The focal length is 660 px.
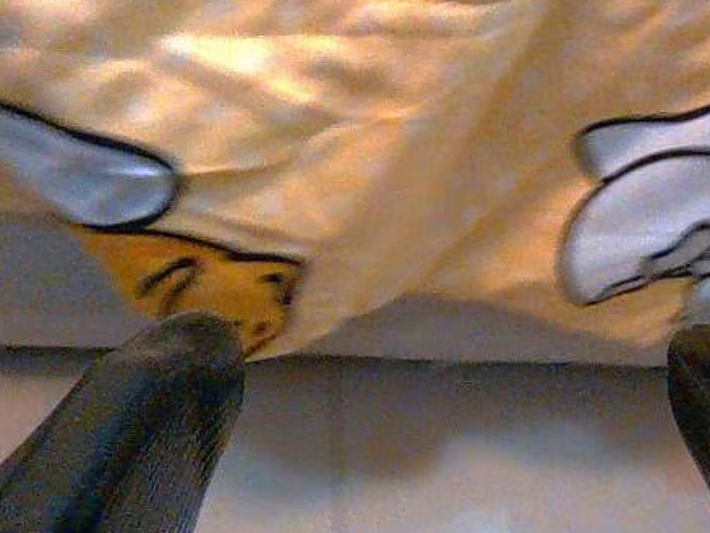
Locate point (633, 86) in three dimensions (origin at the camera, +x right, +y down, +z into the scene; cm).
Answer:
(14.4, -9.3, 33.2)

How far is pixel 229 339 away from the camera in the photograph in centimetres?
10.0

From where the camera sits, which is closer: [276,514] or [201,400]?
[201,400]

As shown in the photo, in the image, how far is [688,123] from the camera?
33.9cm

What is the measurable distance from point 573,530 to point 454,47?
0.544m

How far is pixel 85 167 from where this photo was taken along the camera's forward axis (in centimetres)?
29.1

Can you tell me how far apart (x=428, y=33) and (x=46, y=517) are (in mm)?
256

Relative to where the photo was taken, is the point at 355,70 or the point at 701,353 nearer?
the point at 701,353

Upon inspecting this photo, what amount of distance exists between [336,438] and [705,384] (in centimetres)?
59.3

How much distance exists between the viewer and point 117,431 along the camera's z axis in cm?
6.7

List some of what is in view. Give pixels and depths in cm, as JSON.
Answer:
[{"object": "glossy tiled floor", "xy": [423, 499], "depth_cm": 64.2}]

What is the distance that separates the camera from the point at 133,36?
26.8cm

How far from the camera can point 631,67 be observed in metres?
0.324

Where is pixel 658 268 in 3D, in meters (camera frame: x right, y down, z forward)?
(0.186, 0.001, 0.390)

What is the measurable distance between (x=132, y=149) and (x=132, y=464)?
244 mm

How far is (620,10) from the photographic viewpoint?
0.996 feet

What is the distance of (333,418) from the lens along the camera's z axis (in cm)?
66.8

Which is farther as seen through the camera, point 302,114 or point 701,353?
point 302,114
